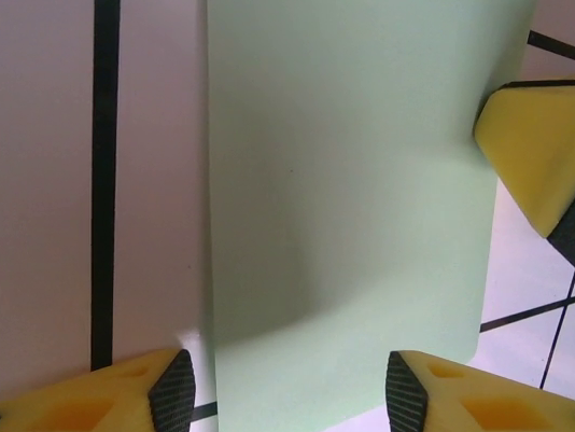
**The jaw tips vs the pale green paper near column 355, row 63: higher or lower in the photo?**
Lower.

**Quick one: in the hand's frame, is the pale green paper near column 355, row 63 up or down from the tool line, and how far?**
6.0 centimetres up.

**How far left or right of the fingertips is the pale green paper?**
1.5 centimetres to the right.

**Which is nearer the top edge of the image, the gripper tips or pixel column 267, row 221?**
Pixel column 267, row 221.

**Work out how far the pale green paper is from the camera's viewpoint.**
Approximately 9.5 centimetres.

